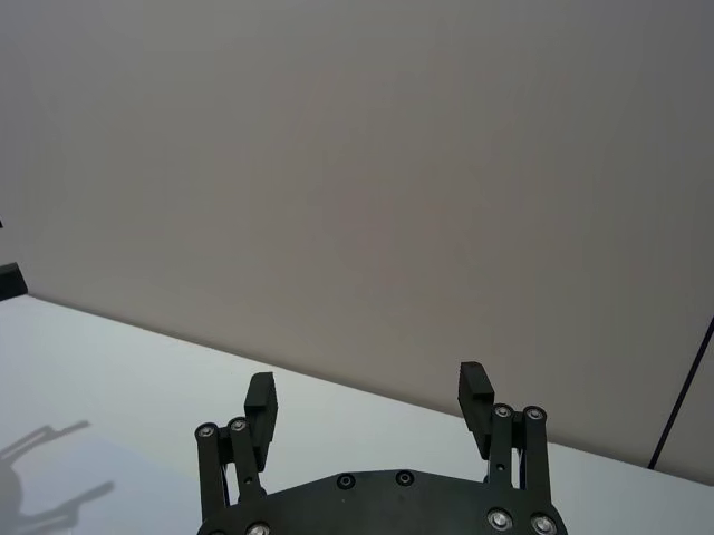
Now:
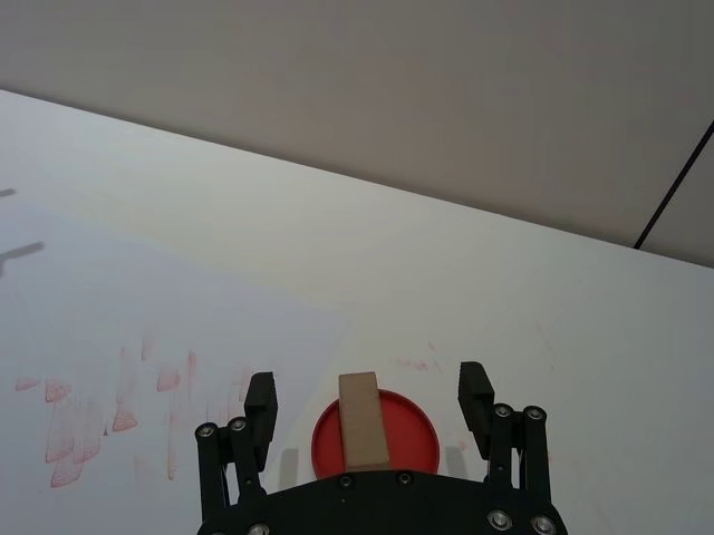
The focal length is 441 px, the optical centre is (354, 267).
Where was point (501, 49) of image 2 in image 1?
[505, 307]
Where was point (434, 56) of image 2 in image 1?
[450, 308]
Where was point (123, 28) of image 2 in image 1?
[189, 271]
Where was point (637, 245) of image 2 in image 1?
[651, 465]
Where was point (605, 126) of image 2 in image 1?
[600, 367]
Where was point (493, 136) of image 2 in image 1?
[505, 368]
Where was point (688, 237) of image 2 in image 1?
[698, 462]
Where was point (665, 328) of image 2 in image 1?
out of view
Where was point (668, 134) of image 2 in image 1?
[655, 376]
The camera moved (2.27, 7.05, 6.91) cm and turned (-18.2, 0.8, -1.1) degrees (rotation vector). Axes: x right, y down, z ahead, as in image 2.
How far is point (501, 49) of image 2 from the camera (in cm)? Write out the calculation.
Match in image 1: (505, 307)
Lens distortion: small
Without the rotation = (505, 307) rotated by (18.2, -0.8, 1.1) degrees = (502, 168)
Parallax in y = 168 - 49 = 119 px
Pixels from centre = 168 - 267 = -99 px
Depth = (focal length * move down - pixels from centre * move ahead) / parallax = (441 * 7.05 - (-99) * 6.91) / 119 = (3109.05 - (-684.09)) / 119 = 3793.14 / 119 = 31.9 cm
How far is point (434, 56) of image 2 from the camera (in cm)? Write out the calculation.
Match in image 1: (450, 308)
Lens distortion: small
Without the rotation = (450, 308) rotated by (18.2, -0.8, 1.1) degrees = (446, 168)
Parallax in y = 168 - 56 = 112 px
Pixels from centre = 168 - 267 = -99 px
Depth = (focal length * move down - pixels from centre * move ahead) / parallax = (441 * 7.05 - (-99) * 6.91) / 112 = (3109.05 - (-684.09)) / 112 = 3793.14 / 112 = 33.9 cm
